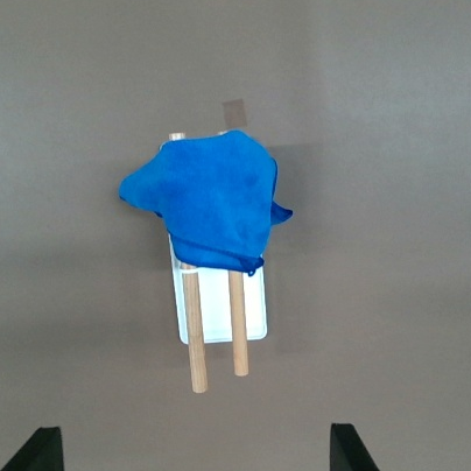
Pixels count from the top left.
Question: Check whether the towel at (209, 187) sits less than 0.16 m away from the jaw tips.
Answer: No.

